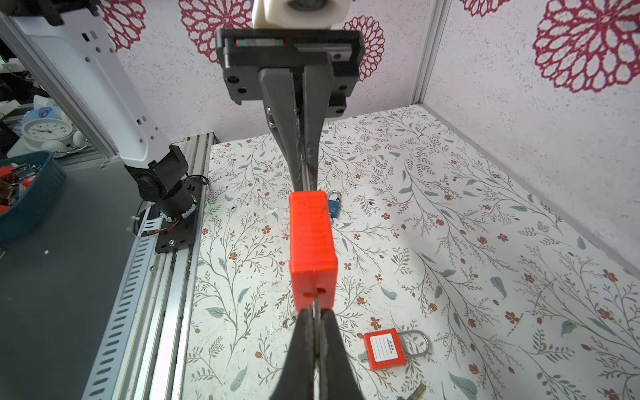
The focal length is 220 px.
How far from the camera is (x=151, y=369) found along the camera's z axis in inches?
12.49

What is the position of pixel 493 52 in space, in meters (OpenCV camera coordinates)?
(0.435, -0.329, 0.554)

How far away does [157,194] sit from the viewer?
0.413 meters

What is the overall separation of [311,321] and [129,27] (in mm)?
752

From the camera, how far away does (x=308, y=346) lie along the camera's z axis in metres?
0.072

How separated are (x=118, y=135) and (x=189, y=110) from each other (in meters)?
0.370

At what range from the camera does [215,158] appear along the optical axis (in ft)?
2.088

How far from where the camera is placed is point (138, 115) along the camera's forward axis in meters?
0.346

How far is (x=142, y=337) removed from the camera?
1.106 ft

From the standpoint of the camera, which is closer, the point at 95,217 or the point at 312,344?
the point at 312,344

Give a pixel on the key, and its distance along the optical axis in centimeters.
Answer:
(316, 306), 9.5 centimeters

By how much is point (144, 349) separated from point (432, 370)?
0.408 m

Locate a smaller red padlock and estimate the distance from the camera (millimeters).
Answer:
(385, 349), 298 millimeters

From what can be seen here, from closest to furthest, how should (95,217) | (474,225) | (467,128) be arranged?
1. (474,225)
2. (95,217)
3. (467,128)

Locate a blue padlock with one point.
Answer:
(333, 203)

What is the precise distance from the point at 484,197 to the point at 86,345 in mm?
757

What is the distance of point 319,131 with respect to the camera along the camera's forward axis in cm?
15.3

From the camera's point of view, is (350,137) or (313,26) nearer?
(313,26)

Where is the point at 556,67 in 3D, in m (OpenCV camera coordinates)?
(0.475, -0.236, 0.444)

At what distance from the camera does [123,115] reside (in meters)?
0.327
